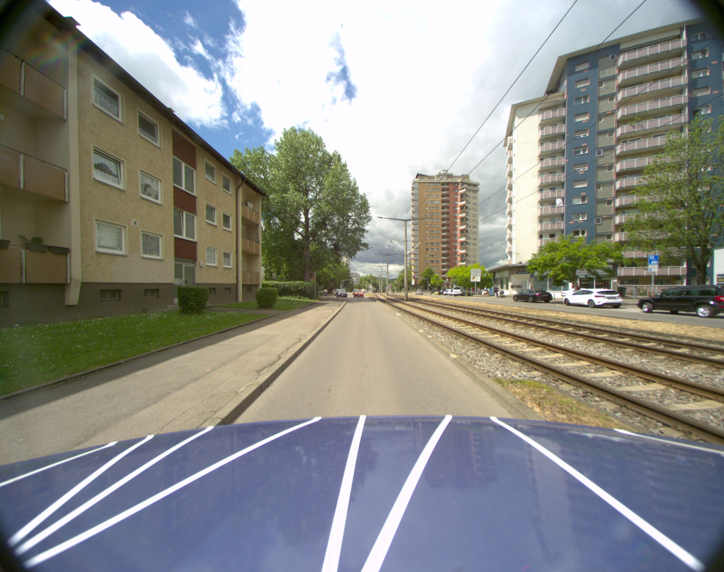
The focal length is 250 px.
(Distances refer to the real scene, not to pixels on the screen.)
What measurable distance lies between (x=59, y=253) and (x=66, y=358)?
580 cm

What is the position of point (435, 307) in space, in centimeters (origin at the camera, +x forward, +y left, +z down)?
(2205, -622, 163)

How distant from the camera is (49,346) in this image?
573 centimetres

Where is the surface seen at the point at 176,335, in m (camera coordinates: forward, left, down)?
(7.69, 5.65, 1.39)

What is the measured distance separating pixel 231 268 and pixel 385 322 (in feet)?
43.7

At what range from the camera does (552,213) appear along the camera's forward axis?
44290 mm

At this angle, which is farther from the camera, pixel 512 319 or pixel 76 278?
pixel 512 319

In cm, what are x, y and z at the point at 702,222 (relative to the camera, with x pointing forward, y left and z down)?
(2791, -3717, -731)

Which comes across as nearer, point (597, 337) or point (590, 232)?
point (597, 337)

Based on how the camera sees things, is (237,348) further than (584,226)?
No

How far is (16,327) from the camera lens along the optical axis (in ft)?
24.4

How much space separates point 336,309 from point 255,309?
5.36 meters

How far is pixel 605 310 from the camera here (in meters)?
18.7

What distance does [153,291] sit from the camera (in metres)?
12.2

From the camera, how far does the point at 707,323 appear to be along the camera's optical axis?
1180 centimetres

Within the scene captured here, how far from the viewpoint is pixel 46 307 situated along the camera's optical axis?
26.8 ft

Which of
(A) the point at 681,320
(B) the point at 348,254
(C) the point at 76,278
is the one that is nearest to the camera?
(C) the point at 76,278

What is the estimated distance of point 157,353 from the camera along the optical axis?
5.87 metres

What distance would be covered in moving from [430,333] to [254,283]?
58.6 feet

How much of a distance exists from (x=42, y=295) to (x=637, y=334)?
1936cm

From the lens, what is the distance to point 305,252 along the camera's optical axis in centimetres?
3299

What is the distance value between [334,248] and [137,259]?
933 inches

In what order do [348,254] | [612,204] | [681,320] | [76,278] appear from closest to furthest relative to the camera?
1. [76,278]
2. [681,320]
3. [348,254]
4. [612,204]
